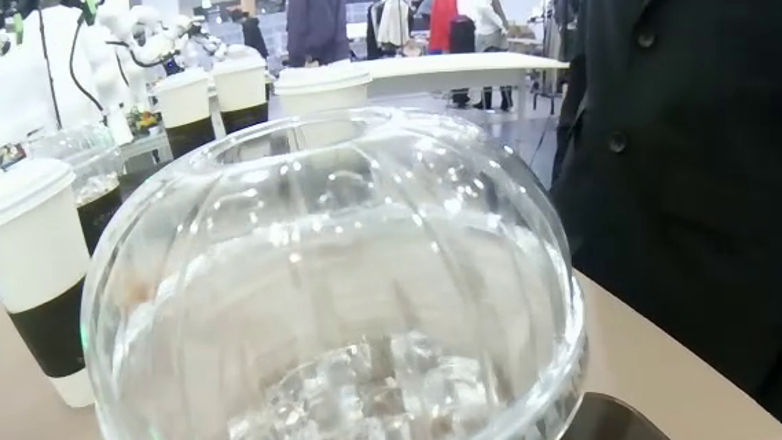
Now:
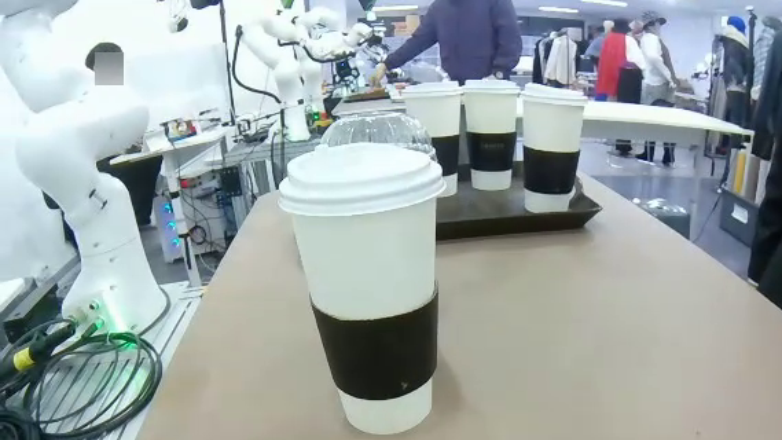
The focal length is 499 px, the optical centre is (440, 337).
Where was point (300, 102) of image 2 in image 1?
[121, 105]
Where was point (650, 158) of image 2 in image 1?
[488, 106]
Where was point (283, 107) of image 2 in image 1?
[106, 114]
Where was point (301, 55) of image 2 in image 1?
[125, 57]
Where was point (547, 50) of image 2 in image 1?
[379, 14]
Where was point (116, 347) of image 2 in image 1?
out of view
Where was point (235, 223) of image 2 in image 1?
hidden
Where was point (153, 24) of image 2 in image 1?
out of view
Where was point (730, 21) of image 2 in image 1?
out of view
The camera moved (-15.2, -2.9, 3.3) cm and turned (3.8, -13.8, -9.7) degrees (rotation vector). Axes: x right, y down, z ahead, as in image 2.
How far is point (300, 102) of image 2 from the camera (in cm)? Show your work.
Same point in image 1: (121, 105)
Lens distortion: too large to triangulate
Depth by eye ~ 220.5 cm
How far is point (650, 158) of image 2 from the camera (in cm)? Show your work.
Same point in image 1: (488, 106)
Lens distortion: too large to triangulate
Depth by eye ~ 488.8 cm
